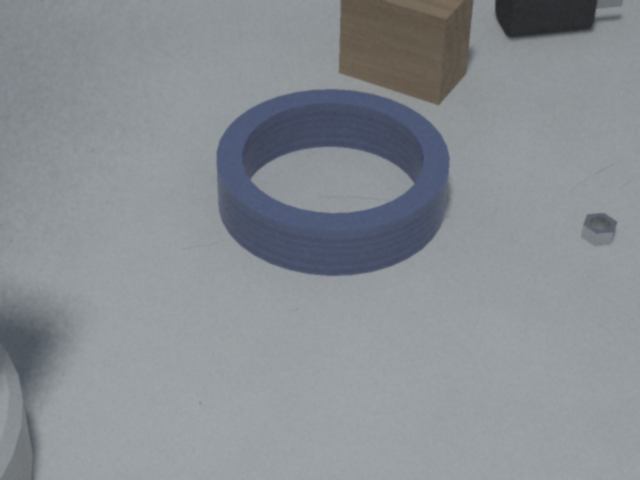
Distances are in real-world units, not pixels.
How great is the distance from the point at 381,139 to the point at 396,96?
0.049 m

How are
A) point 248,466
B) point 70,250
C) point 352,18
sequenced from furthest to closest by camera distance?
point 352,18
point 70,250
point 248,466

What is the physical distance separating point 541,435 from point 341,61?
0.240 metres

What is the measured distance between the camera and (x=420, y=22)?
62.4 centimetres

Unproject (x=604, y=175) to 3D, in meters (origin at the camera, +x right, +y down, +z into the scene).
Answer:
(0.125, -0.028, 0.608)

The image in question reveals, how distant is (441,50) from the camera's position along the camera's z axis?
24.70 inches

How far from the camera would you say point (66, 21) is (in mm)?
698

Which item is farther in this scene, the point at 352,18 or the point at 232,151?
the point at 352,18

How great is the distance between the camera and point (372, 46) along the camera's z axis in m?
0.646

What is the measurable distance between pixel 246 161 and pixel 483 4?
193 mm

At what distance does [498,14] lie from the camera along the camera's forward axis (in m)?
0.699

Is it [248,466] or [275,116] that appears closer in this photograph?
[248,466]

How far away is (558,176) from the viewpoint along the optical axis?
0.607 m

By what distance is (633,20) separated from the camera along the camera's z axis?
70.7cm

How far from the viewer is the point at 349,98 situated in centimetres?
60.8

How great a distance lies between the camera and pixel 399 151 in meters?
0.604

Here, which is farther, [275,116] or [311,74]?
[311,74]

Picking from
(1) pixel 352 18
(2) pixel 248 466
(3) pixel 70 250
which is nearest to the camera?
(2) pixel 248 466

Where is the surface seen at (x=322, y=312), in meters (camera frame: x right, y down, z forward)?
(0.001, 0.028, 0.538)

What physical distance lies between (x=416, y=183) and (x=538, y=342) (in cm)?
8.4

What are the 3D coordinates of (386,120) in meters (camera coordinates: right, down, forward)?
(0.029, -0.052, 0.601)

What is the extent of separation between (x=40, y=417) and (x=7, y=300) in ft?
0.213

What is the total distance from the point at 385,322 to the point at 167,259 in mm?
94
